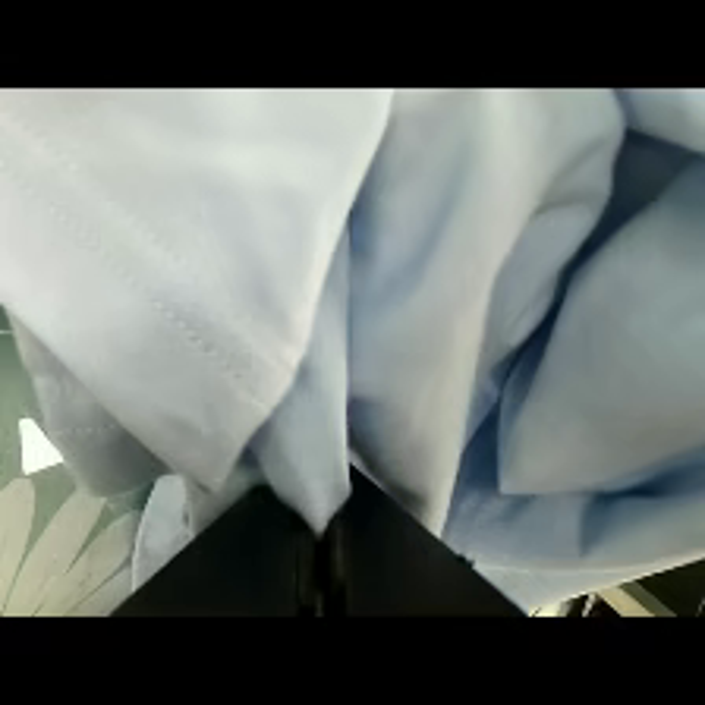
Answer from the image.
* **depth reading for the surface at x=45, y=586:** 0.194 m
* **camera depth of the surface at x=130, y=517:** 0.208 m
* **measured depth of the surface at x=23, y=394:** 0.168 m
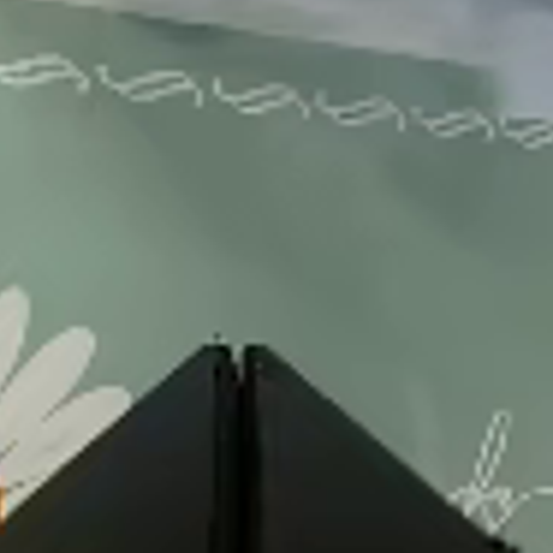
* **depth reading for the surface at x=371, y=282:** 0.421 m
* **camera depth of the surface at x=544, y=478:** 0.458 m
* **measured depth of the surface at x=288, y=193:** 0.405 m
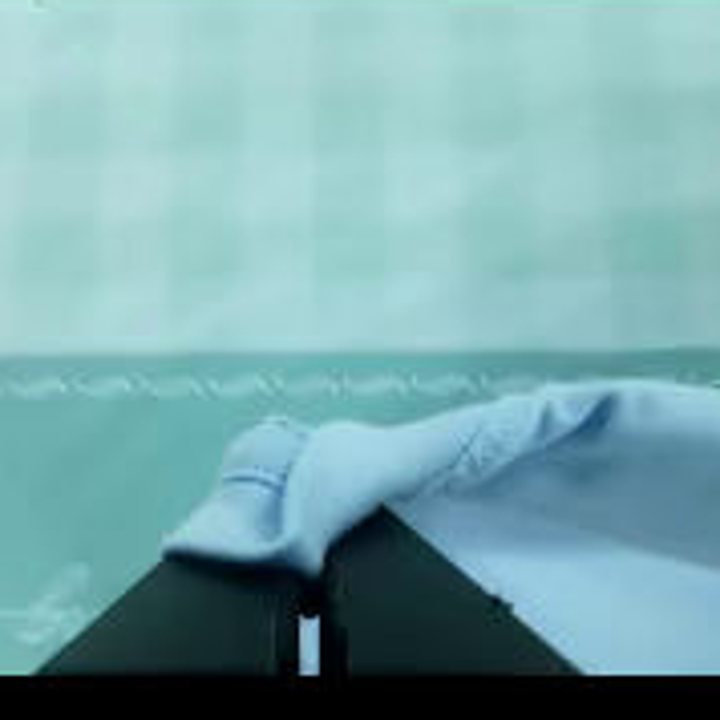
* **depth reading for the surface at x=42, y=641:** 0.478 m
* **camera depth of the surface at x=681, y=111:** 0.539 m
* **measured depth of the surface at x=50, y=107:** 0.537 m
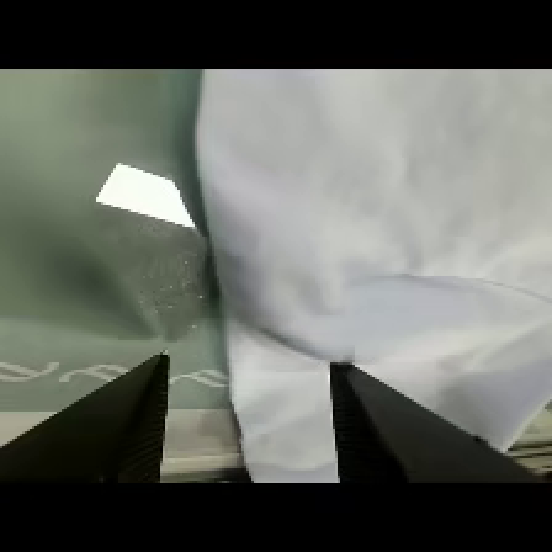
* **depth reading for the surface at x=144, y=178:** 0.127 m
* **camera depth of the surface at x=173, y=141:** 0.123 m
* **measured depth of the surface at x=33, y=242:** 0.130 m
